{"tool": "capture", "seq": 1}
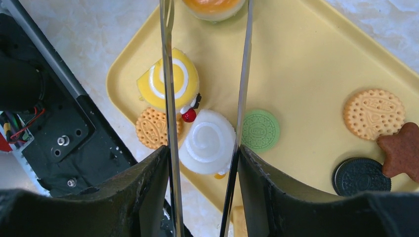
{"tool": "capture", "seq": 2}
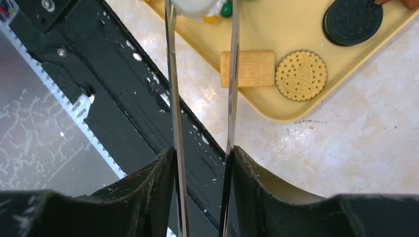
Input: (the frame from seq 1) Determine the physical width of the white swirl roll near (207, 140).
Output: 1.8 in.
